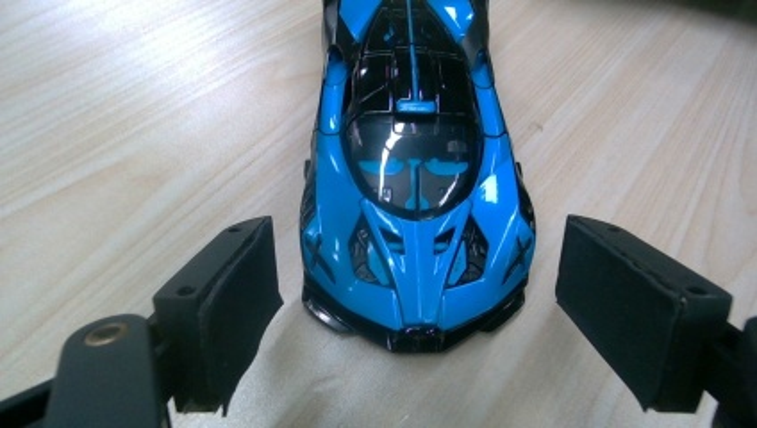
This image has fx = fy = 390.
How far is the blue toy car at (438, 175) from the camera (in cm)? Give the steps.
Actual span: about 6.7 cm
Endpoints: (306, 175), (520, 175)
Apparent span = 520 - 306 = 214 px
Depth = focal length * actual span / apparent span = 390 * 6.7 / 214 = 12.2 cm
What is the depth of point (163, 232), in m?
0.131
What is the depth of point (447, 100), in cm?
12.7
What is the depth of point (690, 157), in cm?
15.7
